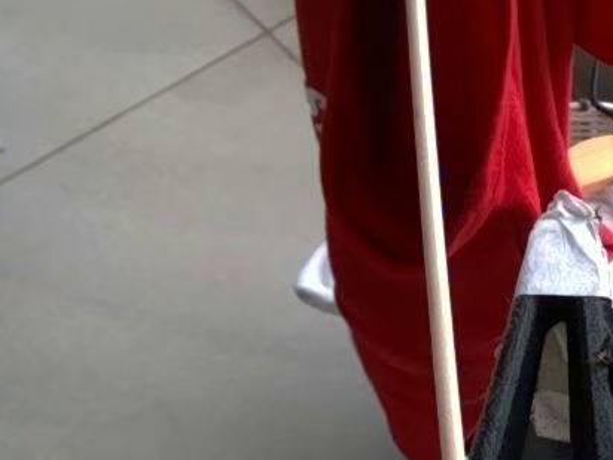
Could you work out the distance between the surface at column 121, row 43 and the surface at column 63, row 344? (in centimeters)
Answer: 40.5
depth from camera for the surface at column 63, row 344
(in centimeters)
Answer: 107.4
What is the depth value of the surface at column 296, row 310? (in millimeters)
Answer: 1059
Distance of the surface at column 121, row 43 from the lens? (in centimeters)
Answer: 128.5
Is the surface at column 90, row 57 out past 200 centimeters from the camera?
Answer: Nope.
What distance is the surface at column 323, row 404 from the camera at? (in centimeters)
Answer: 99.3
